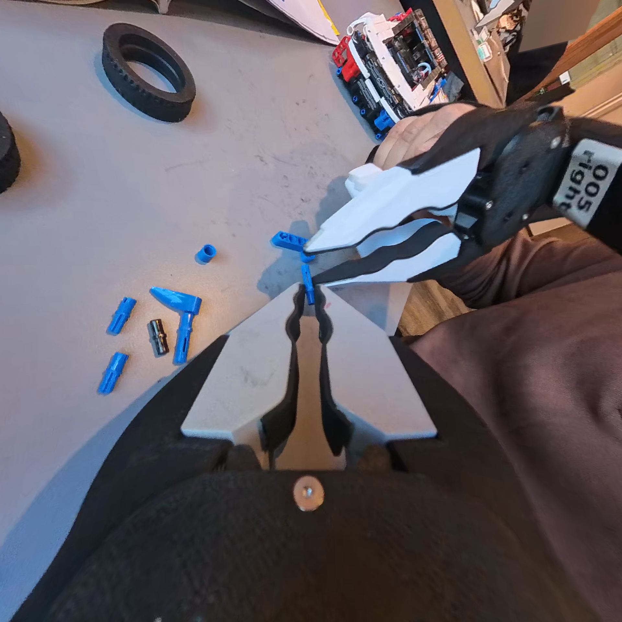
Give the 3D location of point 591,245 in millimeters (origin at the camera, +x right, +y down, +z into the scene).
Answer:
(315, -74, 293)

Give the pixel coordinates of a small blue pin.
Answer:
(307, 282)

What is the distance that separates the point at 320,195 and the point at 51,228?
7.02 inches

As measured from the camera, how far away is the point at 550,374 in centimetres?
20.2

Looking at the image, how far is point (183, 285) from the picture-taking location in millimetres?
135

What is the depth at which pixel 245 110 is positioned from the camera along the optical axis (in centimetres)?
19.3

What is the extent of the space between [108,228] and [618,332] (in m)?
0.343

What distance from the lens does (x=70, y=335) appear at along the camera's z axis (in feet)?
0.336

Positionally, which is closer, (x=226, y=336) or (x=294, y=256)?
(x=226, y=336)

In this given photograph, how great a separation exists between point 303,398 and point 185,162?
0.158 meters

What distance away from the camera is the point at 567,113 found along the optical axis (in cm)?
452.5

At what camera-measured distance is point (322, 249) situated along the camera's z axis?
14.1cm

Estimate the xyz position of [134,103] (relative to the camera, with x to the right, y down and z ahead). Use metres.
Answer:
(-0.094, -0.110, 0.139)

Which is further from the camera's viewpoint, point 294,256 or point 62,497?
point 294,256

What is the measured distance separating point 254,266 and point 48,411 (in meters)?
0.113

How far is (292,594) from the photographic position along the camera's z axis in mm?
39

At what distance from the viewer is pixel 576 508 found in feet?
0.510

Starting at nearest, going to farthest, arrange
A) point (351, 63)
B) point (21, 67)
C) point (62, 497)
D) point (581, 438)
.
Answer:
point (62, 497), point (21, 67), point (581, 438), point (351, 63)
